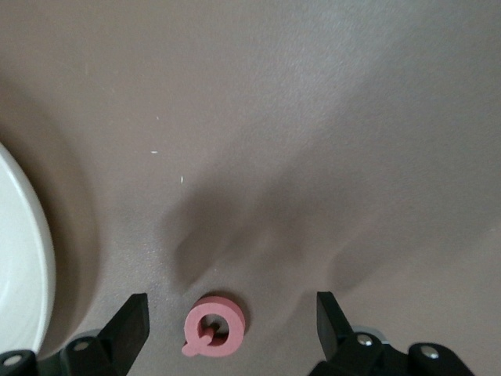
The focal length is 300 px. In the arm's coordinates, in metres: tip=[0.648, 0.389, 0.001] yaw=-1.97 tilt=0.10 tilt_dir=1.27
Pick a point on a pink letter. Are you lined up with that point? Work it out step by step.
Pink letter: at (213, 324)
Spot straight below the gripper: (234, 294)
Gap right in the picture ≈ -0.013 m
Gap up in the picture ≈ -0.018 m
Picture right, in the arm's axes = (cos(yaw), sin(yaw)) = (cos(-1.97), sin(-1.97)) = (-0.389, -0.921)
Picture up, in the arm's axes = (-sin(yaw), cos(yaw)) = (0.921, -0.389)
Move = gap right × picture right + gap up × picture up = -0.013 × (-0.389, -0.921) + (-0.018) × (0.921, -0.389) = (-0.012, 0.019) m
Target = tip + move = (0.648, 0.389) + (-0.012, 0.019) = (0.636, 0.408) m
Distance to move = √((-0.012)² + 0.019²) = 0.022 m
Lined up (within 0.02 m)? 0.022 ≥ 0.02, so no
